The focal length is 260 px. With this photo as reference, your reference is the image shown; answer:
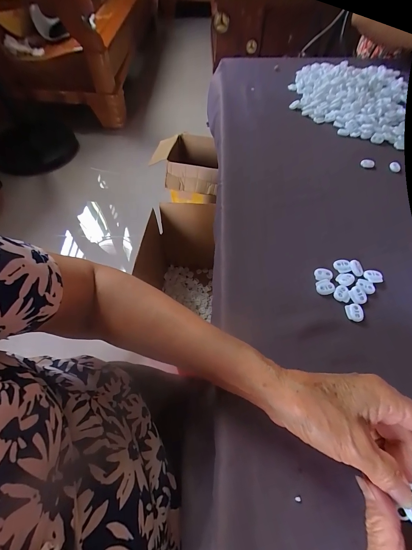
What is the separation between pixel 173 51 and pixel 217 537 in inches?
96.55

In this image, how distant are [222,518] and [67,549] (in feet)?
0.385

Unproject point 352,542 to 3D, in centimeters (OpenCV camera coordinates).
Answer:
(11.5, 21.0, 20.5)

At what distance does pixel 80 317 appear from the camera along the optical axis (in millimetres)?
281

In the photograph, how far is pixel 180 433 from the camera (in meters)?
0.355

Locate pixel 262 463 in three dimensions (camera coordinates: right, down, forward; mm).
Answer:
(50, 167, 232)

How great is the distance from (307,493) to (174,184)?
0.989 meters

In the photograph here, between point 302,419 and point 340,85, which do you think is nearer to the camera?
point 302,419

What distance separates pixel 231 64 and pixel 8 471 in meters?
0.960

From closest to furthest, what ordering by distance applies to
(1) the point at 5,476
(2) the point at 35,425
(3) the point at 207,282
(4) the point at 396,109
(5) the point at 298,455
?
(1) the point at 5,476 < (2) the point at 35,425 < (5) the point at 298,455 < (4) the point at 396,109 < (3) the point at 207,282

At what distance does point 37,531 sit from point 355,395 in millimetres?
225

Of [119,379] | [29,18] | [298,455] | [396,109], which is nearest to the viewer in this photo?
[298,455]

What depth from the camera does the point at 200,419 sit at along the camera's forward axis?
1.187 feet

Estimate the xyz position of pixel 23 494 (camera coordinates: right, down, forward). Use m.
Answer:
(-0.110, 0.132, 0.157)

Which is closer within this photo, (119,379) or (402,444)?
(402,444)

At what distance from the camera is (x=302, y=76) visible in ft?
2.211

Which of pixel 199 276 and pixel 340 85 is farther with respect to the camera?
pixel 199 276

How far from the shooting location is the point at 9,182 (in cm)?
125.4

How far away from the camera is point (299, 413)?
190 mm

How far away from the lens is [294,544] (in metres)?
0.208

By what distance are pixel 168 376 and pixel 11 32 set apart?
1.707m

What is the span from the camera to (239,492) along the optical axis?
224 mm

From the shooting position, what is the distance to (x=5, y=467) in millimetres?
154
